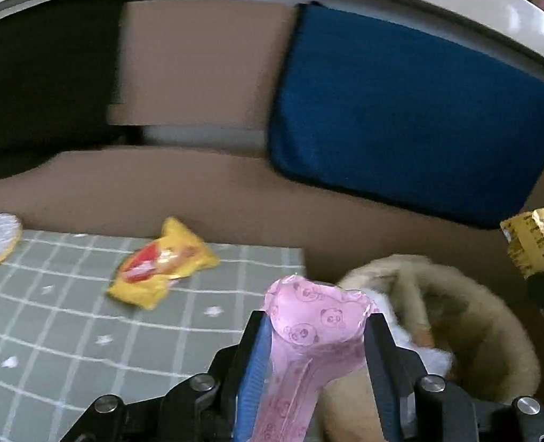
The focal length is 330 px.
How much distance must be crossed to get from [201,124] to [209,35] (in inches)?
3.49

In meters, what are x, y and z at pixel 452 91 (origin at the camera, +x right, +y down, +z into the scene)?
(0.181, -0.137, 0.284)

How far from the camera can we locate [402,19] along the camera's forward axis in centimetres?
26.3

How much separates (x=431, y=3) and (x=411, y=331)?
0.978ft

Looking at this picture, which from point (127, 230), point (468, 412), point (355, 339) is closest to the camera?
point (468, 412)

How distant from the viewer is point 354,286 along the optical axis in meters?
0.311

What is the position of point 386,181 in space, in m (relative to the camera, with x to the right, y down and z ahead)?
(0.125, -0.044, 0.343)

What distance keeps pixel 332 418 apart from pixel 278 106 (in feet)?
0.898

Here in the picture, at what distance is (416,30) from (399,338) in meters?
0.283

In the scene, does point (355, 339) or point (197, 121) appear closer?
point (355, 339)

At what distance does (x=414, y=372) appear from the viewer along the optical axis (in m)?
0.077

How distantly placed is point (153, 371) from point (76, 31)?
12.44 inches

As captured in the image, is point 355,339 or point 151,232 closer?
point 355,339

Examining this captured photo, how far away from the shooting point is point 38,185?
0.338m

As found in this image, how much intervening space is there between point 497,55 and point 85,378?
0.517 meters

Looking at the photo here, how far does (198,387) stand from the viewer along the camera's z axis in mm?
76

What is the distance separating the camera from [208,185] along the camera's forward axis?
13.81 inches

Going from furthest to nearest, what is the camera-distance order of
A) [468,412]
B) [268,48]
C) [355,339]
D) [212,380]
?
[268,48] > [355,339] > [212,380] > [468,412]

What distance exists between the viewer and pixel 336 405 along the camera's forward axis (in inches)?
8.77

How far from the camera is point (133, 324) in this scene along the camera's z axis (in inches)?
10.80

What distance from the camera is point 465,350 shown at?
0.319 meters

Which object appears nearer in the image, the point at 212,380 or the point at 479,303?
the point at 212,380

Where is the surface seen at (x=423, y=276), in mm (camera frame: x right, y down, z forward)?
(171, 63, 341)
